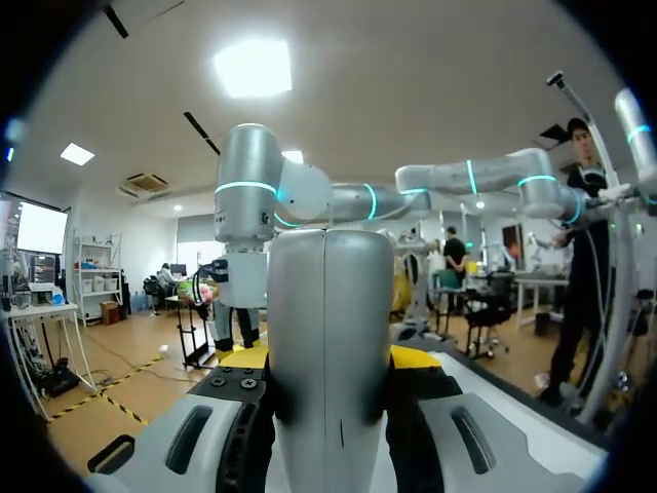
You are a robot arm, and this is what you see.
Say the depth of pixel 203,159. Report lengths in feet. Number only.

8.5

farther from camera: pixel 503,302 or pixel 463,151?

pixel 463,151

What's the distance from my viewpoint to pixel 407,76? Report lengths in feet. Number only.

4.6

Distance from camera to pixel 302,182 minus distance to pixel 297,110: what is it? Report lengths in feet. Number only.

-5.2

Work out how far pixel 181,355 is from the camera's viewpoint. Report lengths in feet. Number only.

6.2

